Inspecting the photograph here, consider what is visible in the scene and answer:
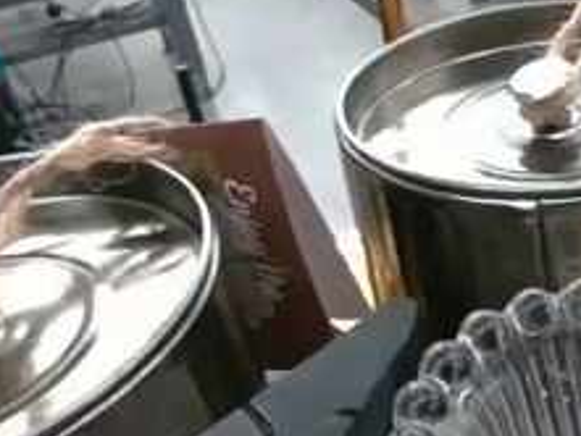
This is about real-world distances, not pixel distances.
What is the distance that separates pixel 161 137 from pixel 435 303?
5.1 cm

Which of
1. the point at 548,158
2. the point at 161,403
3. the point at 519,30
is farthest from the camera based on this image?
the point at 519,30

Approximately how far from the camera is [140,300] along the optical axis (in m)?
0.121

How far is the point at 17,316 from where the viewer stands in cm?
12.4

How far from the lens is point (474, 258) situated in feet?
0.400

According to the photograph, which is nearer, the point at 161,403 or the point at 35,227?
the point at 161,403

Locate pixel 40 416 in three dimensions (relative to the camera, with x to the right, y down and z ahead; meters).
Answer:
(-0.028, 0.023, 0.107)

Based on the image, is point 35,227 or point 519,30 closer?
point 35,227

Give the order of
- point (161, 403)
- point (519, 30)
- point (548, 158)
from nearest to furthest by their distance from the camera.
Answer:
point (161, 403) → point (548, 158) → point (519, 30)

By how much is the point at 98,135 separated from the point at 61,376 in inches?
1.83

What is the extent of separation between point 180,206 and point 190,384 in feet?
0.113

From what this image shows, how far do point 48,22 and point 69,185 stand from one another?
301.6 cm

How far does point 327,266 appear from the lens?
0.500 feet

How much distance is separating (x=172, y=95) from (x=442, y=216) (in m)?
2.918

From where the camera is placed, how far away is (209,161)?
142 millimetres

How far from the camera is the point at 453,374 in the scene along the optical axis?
82mm

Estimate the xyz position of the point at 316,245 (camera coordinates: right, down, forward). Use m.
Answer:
(0.005, 0.005, 0.150)

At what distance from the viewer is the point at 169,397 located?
0.350ft

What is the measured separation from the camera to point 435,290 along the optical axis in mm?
131

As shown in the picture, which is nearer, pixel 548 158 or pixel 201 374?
pixel 201 374

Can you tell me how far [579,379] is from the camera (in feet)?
0.276

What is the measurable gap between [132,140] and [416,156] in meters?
0.045

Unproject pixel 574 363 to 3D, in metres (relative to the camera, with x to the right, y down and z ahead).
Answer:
(0.029, 0.015, 0.084)
